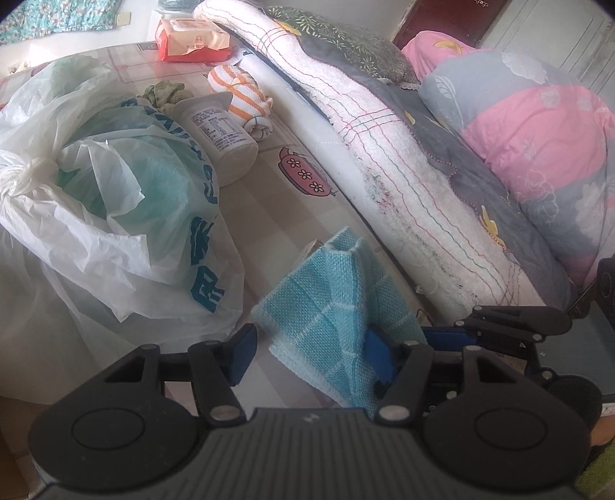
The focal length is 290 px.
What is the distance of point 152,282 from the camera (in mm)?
102

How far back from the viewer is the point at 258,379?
15.9cm

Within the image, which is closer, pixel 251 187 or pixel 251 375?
pixel 251 375

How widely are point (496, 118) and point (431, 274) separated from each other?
0.364m

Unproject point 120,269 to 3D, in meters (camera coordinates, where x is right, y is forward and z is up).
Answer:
(-0.068, 0.087, -0.003)

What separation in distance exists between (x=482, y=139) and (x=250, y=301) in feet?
1.625

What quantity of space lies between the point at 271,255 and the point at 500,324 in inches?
7.11

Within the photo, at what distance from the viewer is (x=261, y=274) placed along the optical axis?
0.195m

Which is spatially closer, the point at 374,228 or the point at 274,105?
the point at 374,228

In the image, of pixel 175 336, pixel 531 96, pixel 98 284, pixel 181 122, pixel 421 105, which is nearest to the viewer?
pixel 98 284

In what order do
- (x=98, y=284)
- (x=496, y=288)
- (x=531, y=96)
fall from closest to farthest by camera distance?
(x=98, y=284) → (x=496, y=288) → (x=531, y=96)

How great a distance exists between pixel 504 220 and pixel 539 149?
159 mm

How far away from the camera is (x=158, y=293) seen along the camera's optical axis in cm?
10.7

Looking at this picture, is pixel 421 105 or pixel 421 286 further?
pixel 421 105

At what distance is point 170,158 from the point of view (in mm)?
121

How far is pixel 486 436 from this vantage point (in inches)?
1.80

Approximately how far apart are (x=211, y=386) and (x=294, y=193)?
206 millimetres

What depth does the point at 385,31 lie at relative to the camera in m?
2.031

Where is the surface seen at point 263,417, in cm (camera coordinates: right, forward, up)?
(-1.1, 5.7, -3.5)

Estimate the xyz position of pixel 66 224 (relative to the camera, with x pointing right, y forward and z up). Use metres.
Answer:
(-0.088, 0.075, 0.014)

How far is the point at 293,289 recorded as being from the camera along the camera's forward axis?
0.142 meters

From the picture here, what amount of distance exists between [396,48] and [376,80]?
0.507 meters

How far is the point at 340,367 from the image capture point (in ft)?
0.468
